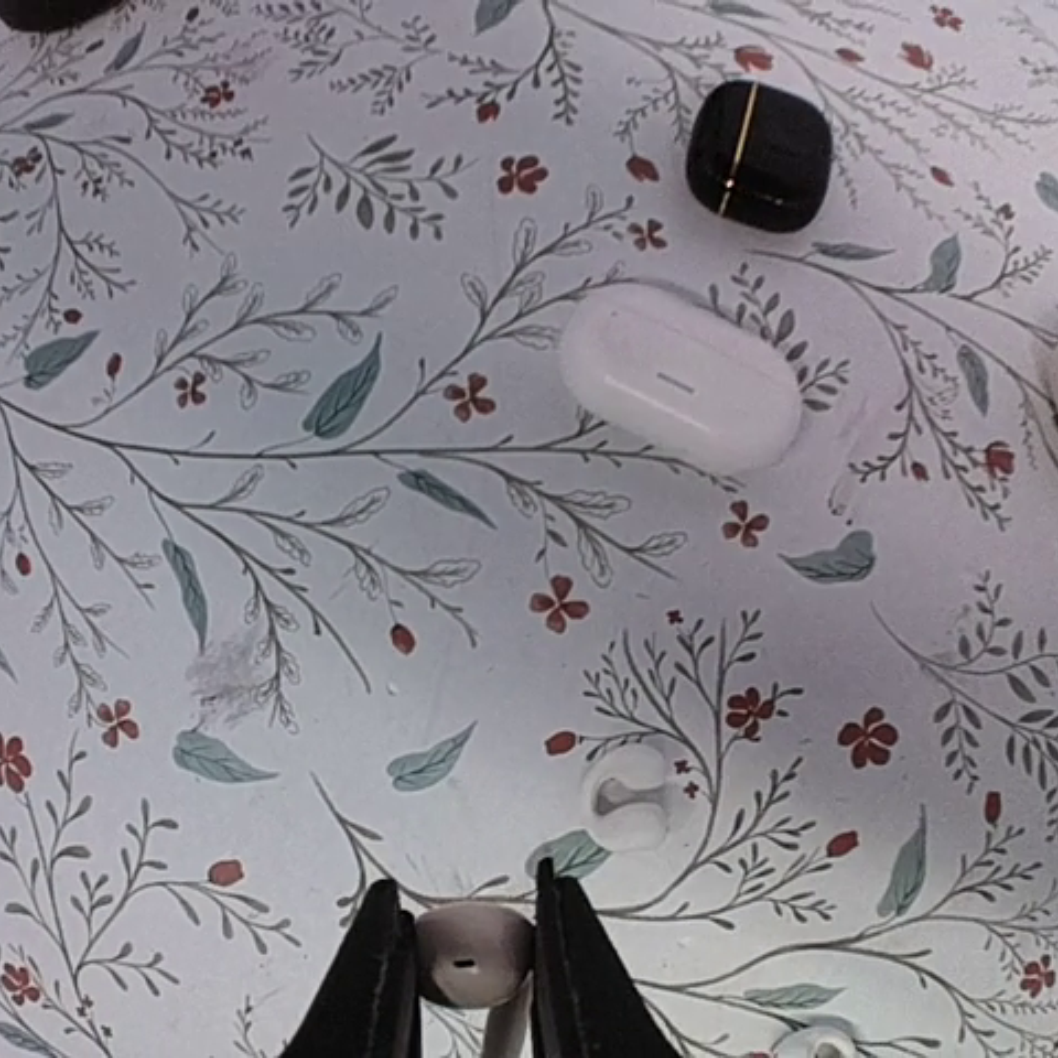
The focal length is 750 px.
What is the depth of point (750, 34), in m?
0.228
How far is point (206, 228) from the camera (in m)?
0.233
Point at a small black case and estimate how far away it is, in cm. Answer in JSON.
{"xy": [757, 150], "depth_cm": 19.1}
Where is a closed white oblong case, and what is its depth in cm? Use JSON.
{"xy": [677, 378], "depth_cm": 17.9}
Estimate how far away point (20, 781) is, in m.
0.200
